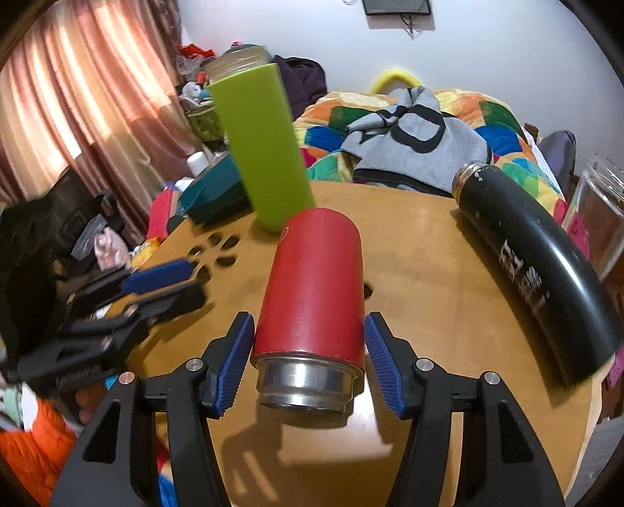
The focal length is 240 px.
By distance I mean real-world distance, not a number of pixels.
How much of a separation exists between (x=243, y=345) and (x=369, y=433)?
91 millimetres

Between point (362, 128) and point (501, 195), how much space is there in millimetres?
397

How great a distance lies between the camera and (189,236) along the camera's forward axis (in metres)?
0.292

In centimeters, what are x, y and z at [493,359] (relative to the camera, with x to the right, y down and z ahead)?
(12.7, 6.8, 11.6)

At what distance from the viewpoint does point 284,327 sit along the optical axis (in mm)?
105

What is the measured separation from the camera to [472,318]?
0.459 feet

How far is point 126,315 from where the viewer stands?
10.1 cm

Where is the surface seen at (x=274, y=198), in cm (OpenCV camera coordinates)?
(-2.9, -5.6, 21.7)

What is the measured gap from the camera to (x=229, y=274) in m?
0.226

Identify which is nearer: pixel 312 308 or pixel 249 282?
pixel 312 308

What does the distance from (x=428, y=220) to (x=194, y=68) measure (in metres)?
2.159

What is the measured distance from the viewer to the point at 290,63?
0.752 meters

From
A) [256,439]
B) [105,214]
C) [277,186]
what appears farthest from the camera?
[105,214]

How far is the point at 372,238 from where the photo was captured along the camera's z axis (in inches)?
8.47

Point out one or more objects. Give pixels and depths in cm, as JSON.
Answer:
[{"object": "red cup", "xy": [316, 281], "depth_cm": 12.1}, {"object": "wooden table", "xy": [429, 273], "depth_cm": 17.5}]

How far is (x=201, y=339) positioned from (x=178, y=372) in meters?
0.123

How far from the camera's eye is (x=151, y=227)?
29.79 inches

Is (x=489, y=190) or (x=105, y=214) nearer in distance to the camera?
(x=489, y=190)
